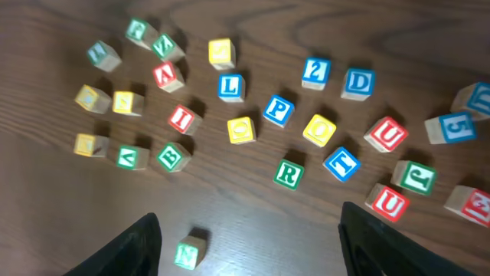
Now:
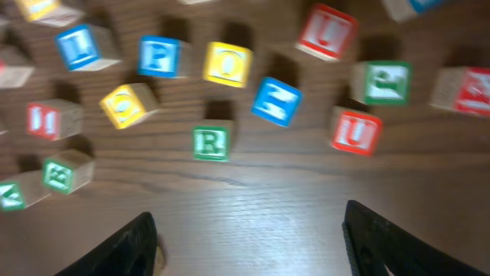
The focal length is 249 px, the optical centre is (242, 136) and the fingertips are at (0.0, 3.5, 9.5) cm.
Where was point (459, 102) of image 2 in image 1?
[466, 209]
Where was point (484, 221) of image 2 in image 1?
out of view
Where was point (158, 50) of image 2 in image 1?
[279, 105]
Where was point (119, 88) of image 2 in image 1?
[243, 118]
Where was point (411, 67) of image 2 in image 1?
[437, 174]
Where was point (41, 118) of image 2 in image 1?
[181, 116]
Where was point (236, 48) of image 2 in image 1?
[329, 123]
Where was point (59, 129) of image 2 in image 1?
[187, 128]
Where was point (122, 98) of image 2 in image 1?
[241, 124]
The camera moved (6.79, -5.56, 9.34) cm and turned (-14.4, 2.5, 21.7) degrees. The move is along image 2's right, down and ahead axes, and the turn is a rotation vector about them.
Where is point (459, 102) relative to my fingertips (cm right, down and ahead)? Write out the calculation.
Same point in image 1: (466, 209)
Lens distortion: small
Corrected for the turn = (466, 209) rotated by (14.4, -2.5, -21.7) degrees = (447, 63)
Disparity in y = 63 - 102 = -39 px
Pixels from centre = 63 - 136 = -73 px
Depth = (focal length · move down - pixels from centre · move ahead) / disparity = (249 · (-5.56) - (-73) · 9.34) / (-39) = (-1384.44 - (-681.82)) / (-39) = -702.62 / (-39) = 18.0 cm
Right of the camera ≈ 15.9 cm
Down from the camera ≈ -2.5 cm
Offset = (right, down, depth) - fingertips = (15.9, -2.5, 18.0) - (0.0, 3.5, 9.5) = (15.9, -6.0, 8.5) cm
Would closing now pinch that exact spot? no
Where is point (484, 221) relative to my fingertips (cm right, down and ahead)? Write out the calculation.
Same point in image 1: out of view, so can't triangulate
Estimated depth ≈ 22.4 cm
Right of the camera = (x - centre x) · depth / focal length = (484 - 242) · 22.4 / 249 = 21.8 cm
Down from the camera = (y - centre y) · depth / focal length = (221 - 136) · 22.4 / 249 = 7.6 cm
Offset = (right, down, depth) - fingertips = (21.8, 7.6, 22.4) - (0.0, 3.5, 9.5) = (21.8, 4.1, 12.9) cm
Would closing now pinch that exact spot? no
